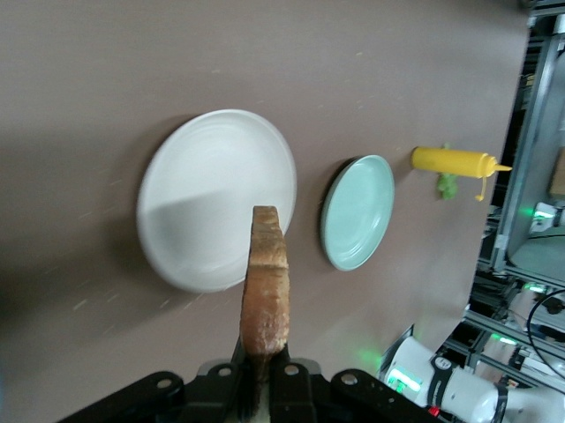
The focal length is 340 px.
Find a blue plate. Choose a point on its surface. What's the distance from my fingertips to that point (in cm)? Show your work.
Where the fingertips would meet: pixel (263, 344), depth ≈ 16.4 cm
Blue plate: pixel (357, 206), depth ≈ 60.6 cm
Ahead = object depth - fingertip depth = 60.6 - 16.4 = 44.2 cm
Right of the fingertips ≈ 13.9 cm
Down from the fingertips ≈ -7.7 cm
Distance = √(ahead² + right² + down²) = √(44.2² + 13.9² + (-7.7)²) = 47.0 cm
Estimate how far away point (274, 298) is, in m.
0.127
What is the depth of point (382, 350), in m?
0.889
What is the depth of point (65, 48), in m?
0.257
